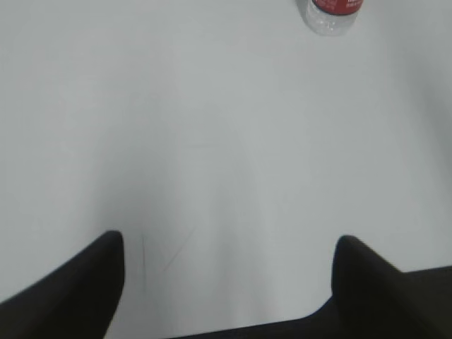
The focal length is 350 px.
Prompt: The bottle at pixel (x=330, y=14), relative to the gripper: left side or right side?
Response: Right

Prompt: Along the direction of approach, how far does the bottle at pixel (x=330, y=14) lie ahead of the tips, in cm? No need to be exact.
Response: 31 centimetres

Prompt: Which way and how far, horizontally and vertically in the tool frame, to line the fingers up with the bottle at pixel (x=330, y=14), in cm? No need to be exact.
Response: Right 11 centimetres / up 8 centimetres

